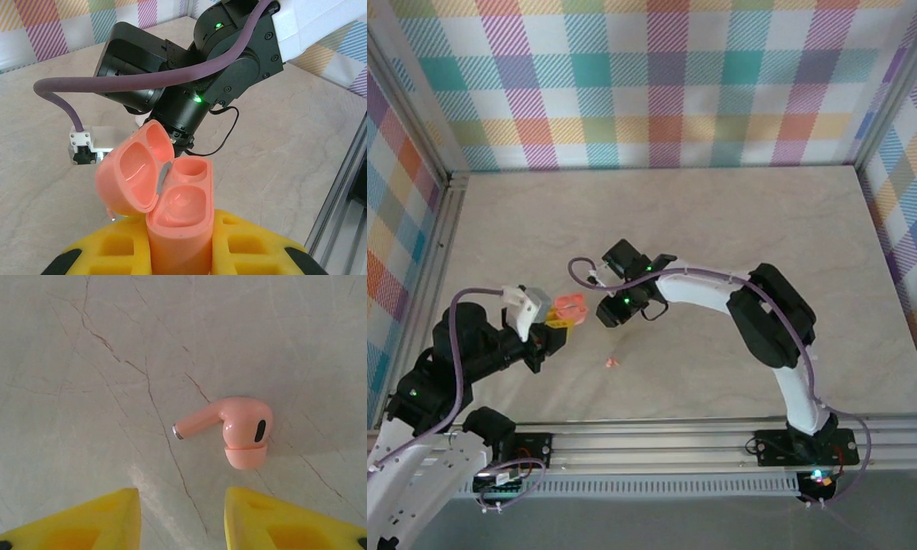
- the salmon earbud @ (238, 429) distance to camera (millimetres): 99
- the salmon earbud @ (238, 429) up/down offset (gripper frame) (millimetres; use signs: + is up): 16
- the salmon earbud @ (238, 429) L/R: right
